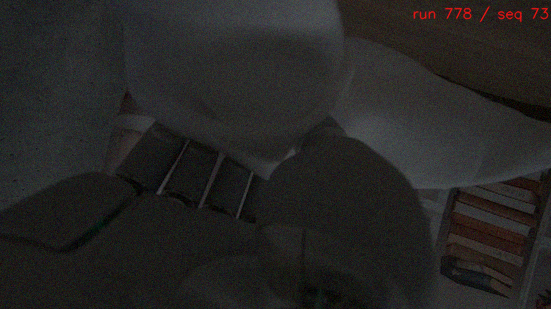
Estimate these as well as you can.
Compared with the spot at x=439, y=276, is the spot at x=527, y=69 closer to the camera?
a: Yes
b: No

a: Yes

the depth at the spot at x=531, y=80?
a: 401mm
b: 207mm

a: 401mm

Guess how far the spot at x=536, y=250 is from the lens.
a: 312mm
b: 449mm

b: 449mm

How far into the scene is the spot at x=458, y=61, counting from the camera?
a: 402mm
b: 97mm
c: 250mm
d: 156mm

a: 402mm

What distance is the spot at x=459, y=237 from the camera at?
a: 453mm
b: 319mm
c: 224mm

a: 453mm

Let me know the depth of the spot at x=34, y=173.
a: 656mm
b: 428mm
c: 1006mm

b: 428mm

